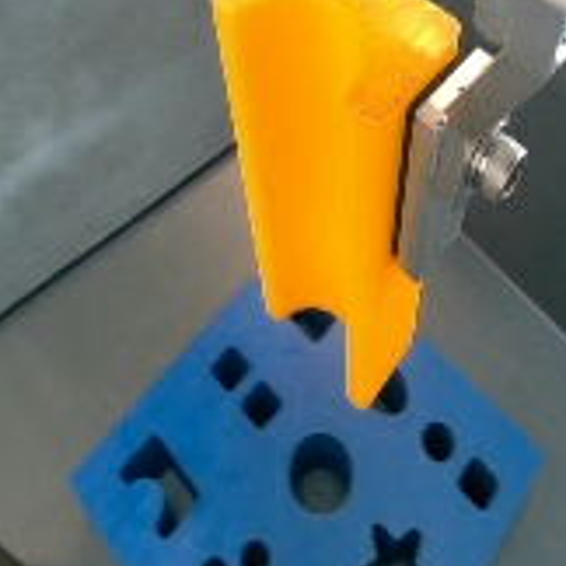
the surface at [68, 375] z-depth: 0.464 m
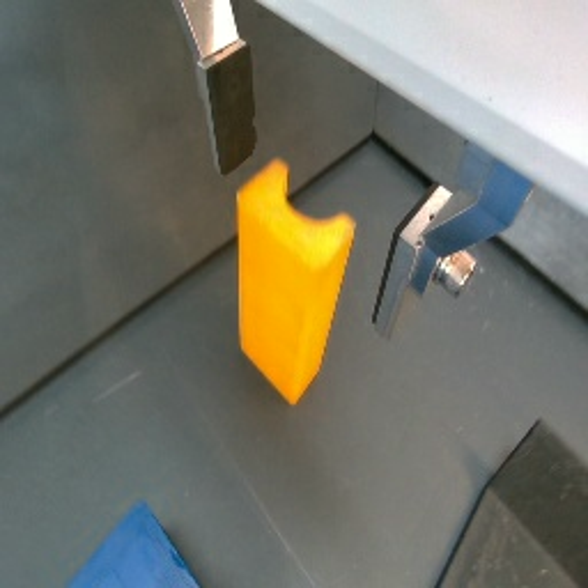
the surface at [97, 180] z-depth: 0.218 m
